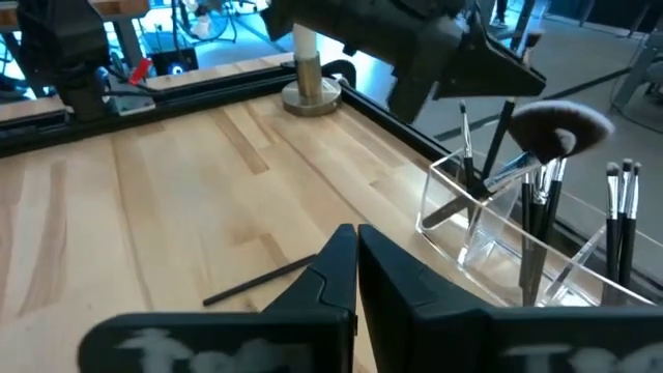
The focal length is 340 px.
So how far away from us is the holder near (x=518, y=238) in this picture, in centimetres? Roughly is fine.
27
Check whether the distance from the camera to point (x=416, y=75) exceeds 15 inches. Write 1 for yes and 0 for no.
0
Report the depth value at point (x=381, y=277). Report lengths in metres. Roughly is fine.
0.08
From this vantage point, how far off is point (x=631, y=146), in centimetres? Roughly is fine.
202
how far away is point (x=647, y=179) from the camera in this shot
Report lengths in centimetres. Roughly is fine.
178
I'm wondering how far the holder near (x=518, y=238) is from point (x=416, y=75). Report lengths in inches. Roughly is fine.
7
